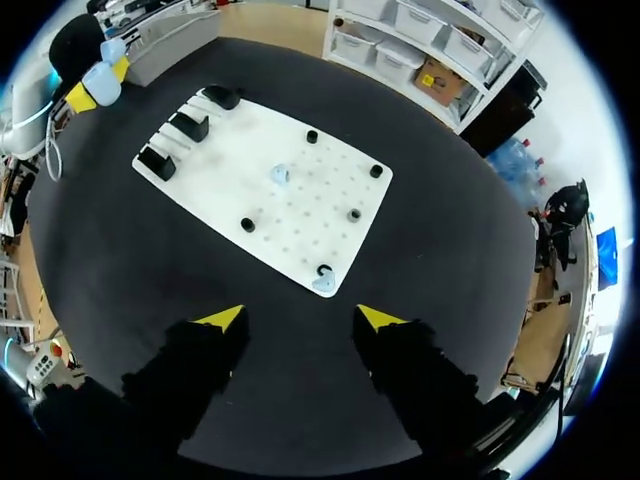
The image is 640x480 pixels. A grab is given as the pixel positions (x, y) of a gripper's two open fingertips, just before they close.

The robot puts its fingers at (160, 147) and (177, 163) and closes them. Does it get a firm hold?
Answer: No

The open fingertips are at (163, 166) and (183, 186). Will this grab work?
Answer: Yes

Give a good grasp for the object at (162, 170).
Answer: [[150, 198], [197, 154]]

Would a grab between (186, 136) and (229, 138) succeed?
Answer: No

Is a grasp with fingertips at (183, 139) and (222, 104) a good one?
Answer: No

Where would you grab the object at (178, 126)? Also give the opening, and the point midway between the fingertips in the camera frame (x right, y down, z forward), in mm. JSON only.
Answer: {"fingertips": [[183, 152], [199, 113]], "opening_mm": 65, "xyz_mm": [-141, -124, 208]}

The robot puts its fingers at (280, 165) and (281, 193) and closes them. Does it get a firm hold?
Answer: Yes

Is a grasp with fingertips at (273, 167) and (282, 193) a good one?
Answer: Yes

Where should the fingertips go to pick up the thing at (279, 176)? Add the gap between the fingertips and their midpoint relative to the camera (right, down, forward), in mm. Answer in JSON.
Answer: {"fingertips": [[260, 175], [300, 184]], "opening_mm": 41, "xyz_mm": [-27, -52, 201]}

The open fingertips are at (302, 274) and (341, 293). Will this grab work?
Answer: Yes

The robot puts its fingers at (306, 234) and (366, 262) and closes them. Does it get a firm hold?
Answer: No

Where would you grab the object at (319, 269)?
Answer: [[303, 270], [345, 286]]

